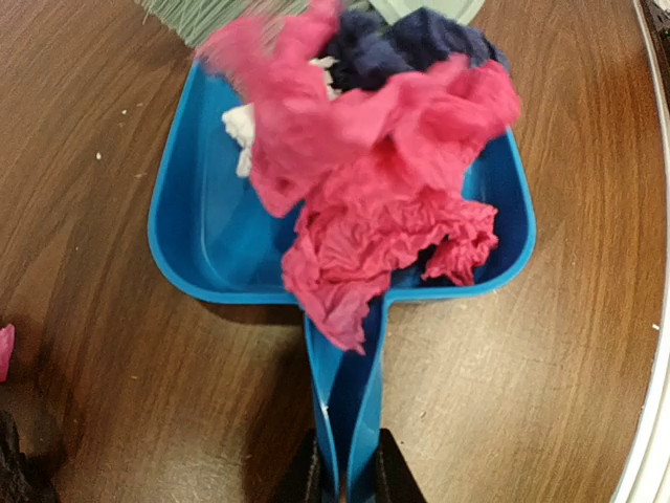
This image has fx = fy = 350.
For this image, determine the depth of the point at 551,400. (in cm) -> 11.7
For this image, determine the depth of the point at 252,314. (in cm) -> 11.1
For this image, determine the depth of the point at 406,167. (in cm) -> 8.7
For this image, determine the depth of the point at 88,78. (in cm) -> 12.2
